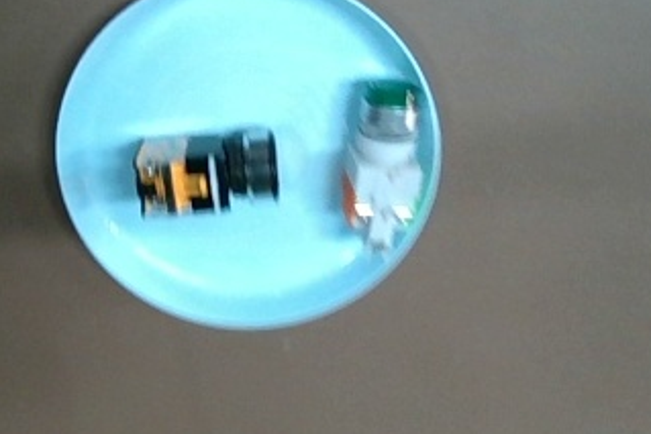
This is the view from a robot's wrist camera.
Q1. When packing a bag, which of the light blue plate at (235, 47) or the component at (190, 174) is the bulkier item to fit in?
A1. the light blue plate

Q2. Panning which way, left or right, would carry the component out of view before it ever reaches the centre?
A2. right

